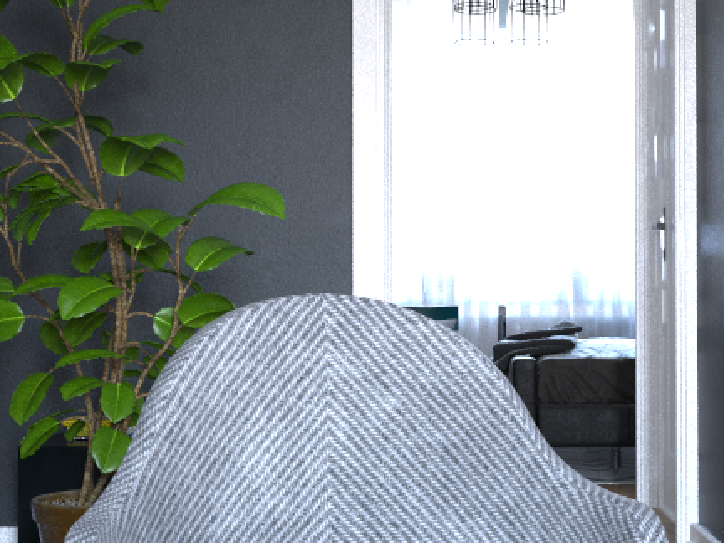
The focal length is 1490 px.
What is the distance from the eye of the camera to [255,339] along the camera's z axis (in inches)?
71.1

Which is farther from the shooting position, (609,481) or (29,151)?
(609,481)

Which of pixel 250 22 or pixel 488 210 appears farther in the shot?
pixel 488 210

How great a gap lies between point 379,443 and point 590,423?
4.90 m

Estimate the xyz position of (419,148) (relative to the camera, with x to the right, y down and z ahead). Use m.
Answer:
(0.37, -0.79, 9.51)

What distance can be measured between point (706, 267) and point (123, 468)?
131 inches

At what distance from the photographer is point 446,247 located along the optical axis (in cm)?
944

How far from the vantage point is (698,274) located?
4.82 meters

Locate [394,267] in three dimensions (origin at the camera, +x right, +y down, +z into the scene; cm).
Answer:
(21, -3, 945)

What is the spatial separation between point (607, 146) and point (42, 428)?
6.16 metres

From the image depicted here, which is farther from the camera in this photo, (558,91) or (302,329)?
(558,91)

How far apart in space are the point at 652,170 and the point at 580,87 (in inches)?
148

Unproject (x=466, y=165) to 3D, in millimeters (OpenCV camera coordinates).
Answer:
(668, -676, 9429)

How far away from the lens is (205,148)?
4973mm

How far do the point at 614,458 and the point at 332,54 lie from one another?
2.87m

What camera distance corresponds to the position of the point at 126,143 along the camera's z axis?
381 cm

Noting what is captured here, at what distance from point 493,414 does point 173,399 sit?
1.25ft

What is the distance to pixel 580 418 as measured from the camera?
21.7 ft

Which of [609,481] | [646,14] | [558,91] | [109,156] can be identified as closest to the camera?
[109,156]

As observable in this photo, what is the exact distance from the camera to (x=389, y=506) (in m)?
1.82

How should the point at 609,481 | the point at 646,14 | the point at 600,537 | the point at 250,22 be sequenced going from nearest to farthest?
the point at 600,537 < the point at 250,22 < the point at 646,14 < the point at 609,481

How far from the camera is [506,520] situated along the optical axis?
1770 millimetres

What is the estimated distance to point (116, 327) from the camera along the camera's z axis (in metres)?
3.86
